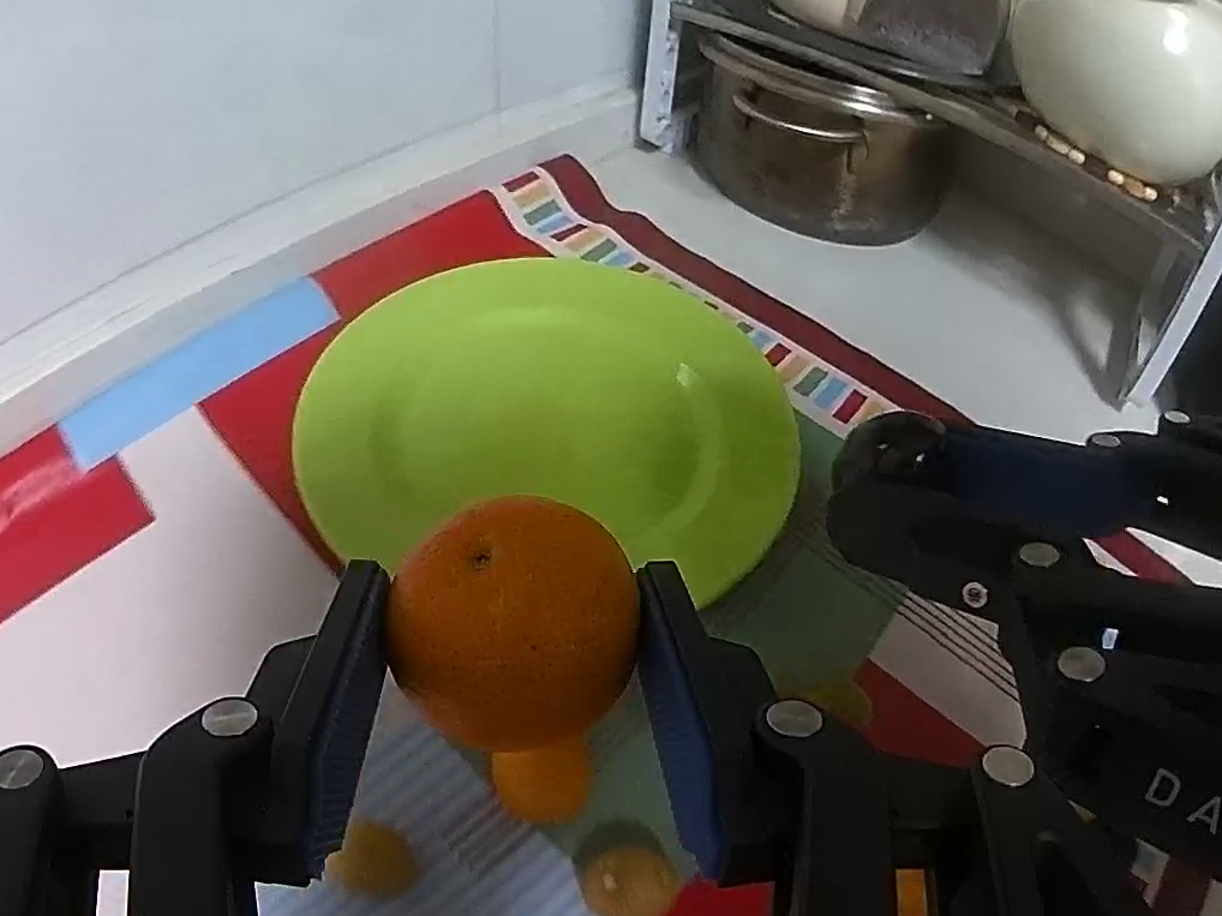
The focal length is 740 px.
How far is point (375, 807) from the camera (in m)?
0.22
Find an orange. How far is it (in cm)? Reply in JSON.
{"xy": [514, 620], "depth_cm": 9.7}
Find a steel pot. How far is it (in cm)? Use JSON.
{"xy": [820, 155], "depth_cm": 41.3}
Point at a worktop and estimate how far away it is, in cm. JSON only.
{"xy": [976, 299], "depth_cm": 41.9}
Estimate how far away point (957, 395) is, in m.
0.35
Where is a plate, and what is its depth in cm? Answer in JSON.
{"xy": [520, 407], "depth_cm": 34.2}
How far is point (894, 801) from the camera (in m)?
0.06
